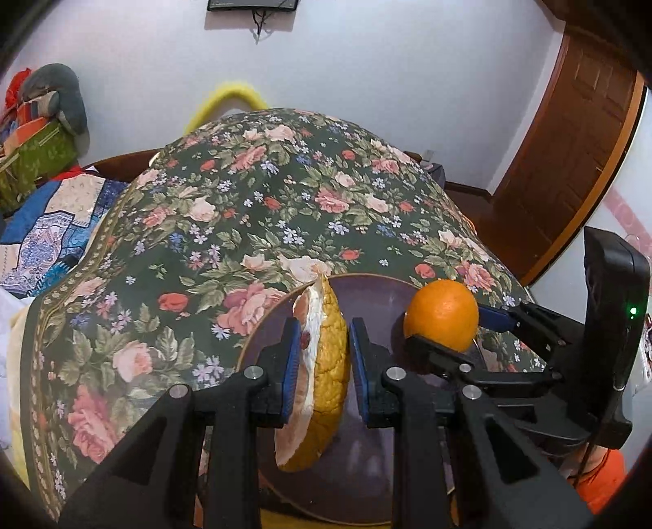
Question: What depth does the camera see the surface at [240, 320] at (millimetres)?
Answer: ~185 mm

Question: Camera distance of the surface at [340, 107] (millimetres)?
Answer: ~1160 mm

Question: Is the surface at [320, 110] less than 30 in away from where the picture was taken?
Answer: no

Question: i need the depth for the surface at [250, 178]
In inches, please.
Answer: ~12.6 in

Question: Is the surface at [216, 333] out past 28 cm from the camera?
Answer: no

